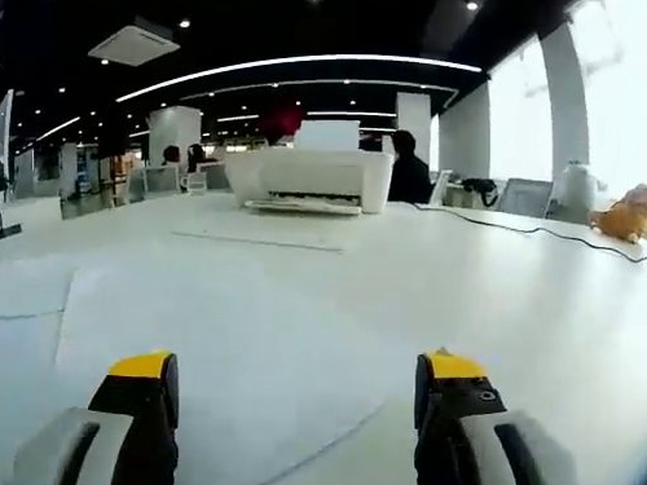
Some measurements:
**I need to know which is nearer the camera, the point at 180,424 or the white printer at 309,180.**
the point at 180,424

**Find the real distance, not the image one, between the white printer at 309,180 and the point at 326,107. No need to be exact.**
5442 millimetres

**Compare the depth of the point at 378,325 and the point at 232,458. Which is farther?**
the point at 378,325

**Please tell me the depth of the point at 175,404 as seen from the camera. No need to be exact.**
75 millimetres

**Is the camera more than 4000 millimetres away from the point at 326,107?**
yes

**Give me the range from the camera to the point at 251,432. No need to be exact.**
94 millimetres

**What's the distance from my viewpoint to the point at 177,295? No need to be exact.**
209 millimetres

